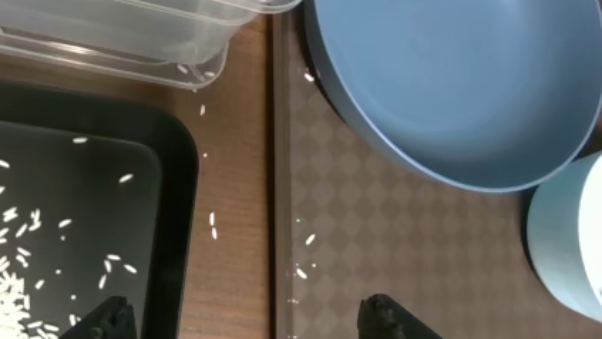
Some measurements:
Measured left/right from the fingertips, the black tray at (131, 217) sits 0.06 metres left.
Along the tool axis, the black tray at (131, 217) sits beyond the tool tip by 0.12 metres.
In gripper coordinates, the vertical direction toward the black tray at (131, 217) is down.
